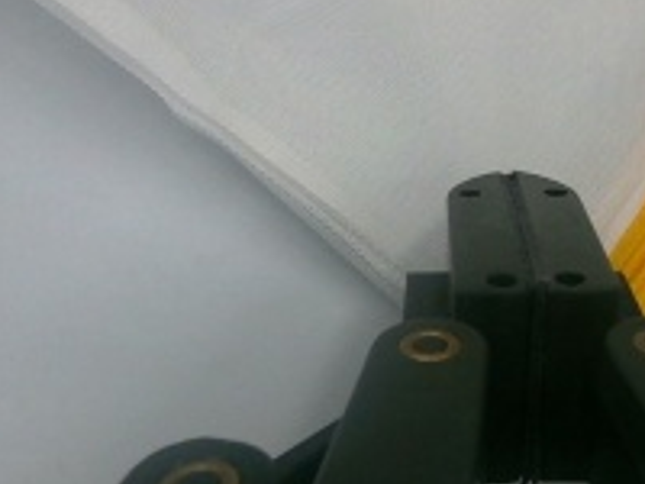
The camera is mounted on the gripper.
i need the depth for point (x=607, y=188)
Answer: Point (x=607, y=188) is at a depth of 10.7 cm.
Looking at this photo, what's the depth of point (x=88, y=379)?
Answer: The distance between the lens and point (x=88, y=379) is 11.0 cm.
Need the closer of point (x=337, y=124) and point (x=504, y=275) to the camera.
Answer: Depth-wise, of point (x=337, y=124) and point (x=504, y=275), the nearer is point (x=504, y=275).
What's the range from the camera to point (x=582, y=104)?
Answer: Measured from the camera, point (x=582, y=104) is 12.0 cm away.
Checking: how far is point (x=40, y=201) from my camera right now?
Answer: From where the picture was taken, point (x=40, y=201) is about 12.9 cm away.
